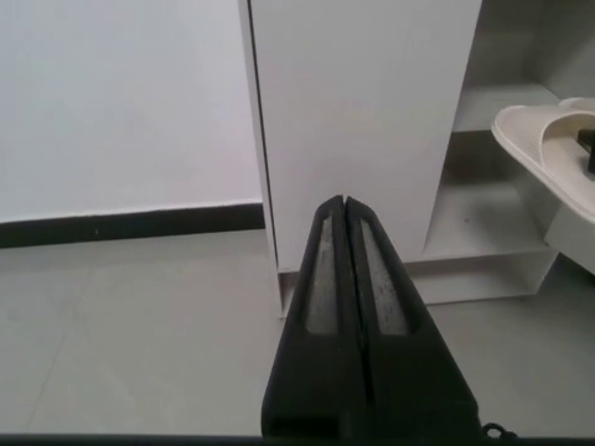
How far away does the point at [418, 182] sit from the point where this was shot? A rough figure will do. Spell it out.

forty-one centimetres

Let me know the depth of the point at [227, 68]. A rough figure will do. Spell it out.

fifty-one centimetres

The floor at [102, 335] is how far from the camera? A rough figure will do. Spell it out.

fifty-four centimetres

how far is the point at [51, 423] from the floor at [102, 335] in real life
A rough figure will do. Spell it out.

eleven centimetres

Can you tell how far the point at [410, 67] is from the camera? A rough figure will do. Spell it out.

thirty-three centimetres

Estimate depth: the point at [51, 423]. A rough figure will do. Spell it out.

forty-seven centimetres

